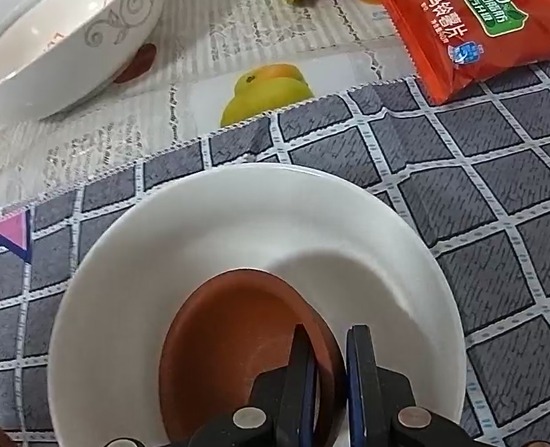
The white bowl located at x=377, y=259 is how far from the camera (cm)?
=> 12.0 centimeters
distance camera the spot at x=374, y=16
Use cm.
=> 26.3 centimeters
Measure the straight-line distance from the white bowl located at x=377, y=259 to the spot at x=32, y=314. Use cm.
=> 18.9 centimeters
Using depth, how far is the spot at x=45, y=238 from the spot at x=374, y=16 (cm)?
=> 26.2 centimeters
